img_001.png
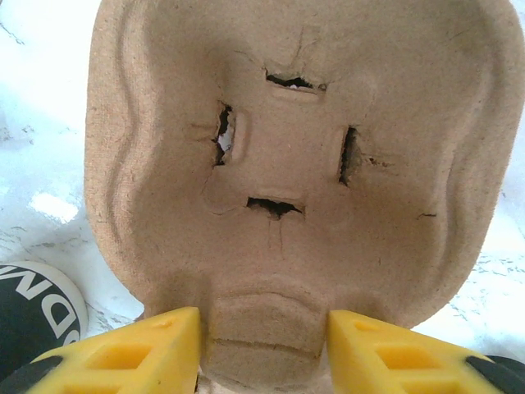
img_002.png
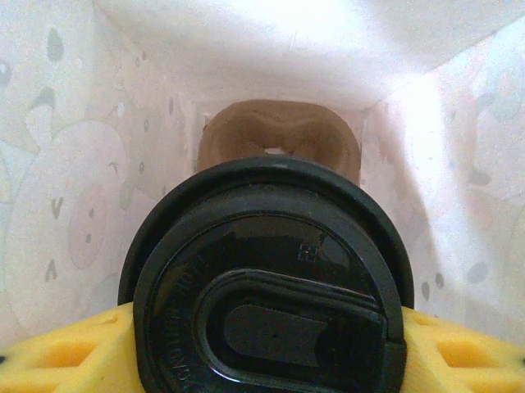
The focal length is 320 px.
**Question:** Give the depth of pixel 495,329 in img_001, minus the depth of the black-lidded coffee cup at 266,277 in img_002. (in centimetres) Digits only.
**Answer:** 10.0

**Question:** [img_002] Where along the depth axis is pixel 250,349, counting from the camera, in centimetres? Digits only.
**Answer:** 8.0

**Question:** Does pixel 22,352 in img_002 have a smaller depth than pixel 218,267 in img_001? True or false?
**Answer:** true

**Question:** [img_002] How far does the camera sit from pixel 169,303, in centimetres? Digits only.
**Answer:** 7.9

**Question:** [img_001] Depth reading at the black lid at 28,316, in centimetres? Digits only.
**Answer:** 13.3

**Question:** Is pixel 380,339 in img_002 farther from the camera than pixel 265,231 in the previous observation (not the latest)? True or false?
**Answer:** false

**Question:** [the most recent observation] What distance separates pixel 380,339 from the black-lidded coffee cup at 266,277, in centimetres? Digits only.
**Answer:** 3.1

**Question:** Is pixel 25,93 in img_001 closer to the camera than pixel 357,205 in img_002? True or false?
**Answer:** false

